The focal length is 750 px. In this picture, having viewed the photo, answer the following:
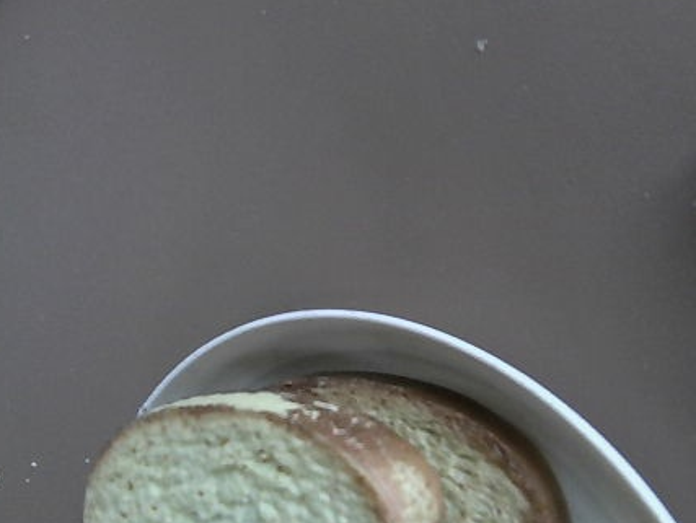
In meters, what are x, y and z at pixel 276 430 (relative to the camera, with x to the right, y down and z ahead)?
(-0.016, 0.037, 0.163)

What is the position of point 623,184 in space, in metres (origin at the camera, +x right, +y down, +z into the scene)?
(0.065, -0.018, 0.180)

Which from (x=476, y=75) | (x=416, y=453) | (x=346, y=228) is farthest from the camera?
(x=346, y=228)

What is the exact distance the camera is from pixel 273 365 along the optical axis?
0.219 meters

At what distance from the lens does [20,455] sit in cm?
31.7

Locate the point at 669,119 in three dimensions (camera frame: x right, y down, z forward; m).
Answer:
(0.074, -0.033, 0.175)

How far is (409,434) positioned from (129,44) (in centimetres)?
18.5

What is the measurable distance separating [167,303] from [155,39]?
0.313 feet

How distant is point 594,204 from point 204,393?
12.7cm

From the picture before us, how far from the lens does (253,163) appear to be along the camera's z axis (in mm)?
247

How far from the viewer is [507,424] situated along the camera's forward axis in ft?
0.562

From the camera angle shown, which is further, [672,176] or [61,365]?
[61,365]

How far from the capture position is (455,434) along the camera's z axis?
0.586 feet

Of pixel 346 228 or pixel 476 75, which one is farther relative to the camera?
pixel 346 228

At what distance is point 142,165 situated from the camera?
0.910ft

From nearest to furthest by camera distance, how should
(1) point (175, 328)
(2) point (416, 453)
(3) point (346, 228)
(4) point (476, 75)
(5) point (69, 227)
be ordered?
(2) point (416, 453)
(4) point (476, 75)
(3) point (346, 228)
(1) point (175, 328)
(5) point (69, 227)

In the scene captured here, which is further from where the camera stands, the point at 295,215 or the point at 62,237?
the point at 62,237

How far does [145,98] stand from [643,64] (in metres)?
0.174

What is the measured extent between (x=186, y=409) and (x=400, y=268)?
0.071m

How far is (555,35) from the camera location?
19.1 cm

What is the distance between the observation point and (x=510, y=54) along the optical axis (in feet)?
0.648

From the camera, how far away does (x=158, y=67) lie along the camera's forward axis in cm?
27.3

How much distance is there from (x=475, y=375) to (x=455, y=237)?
46mm
